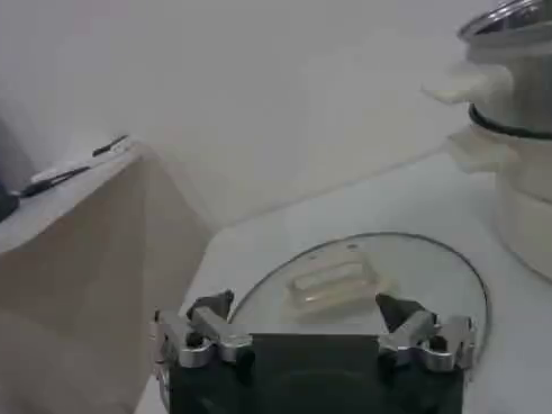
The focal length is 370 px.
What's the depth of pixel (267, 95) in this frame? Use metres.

0.637 metres.

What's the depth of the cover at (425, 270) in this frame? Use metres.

0.401 metres.

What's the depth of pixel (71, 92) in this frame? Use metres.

0.666 metres.

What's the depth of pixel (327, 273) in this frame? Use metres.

0.371 metres.

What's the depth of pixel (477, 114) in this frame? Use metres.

0.325 metres.

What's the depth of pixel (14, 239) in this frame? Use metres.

0.391 metres.

